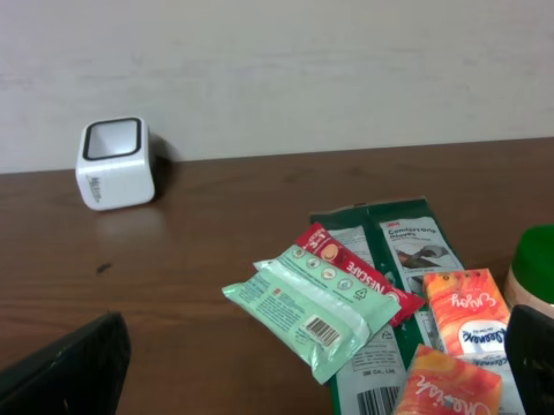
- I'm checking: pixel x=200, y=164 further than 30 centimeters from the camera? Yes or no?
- yes
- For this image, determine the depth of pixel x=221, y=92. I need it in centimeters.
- 57.8 centimeters
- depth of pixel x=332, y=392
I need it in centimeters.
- 25.0 centimeters
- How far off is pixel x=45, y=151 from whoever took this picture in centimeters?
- 63.9 centimeters
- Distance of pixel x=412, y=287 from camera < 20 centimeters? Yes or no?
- no
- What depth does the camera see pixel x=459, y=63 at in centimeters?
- 53.9 centimeters
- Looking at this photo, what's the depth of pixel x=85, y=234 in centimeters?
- 46.7 centimeters
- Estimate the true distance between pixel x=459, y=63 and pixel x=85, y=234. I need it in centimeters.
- 56.6 centimeters
